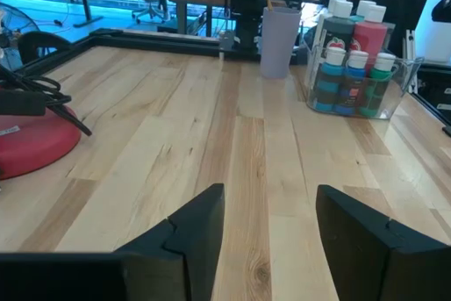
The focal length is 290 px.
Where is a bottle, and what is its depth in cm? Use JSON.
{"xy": [380, 73], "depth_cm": 44.3}
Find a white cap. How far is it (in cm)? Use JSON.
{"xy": [376, 10], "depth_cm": 43.1}
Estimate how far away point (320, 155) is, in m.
0.38
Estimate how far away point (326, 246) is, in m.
0.10
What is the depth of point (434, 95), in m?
0.72
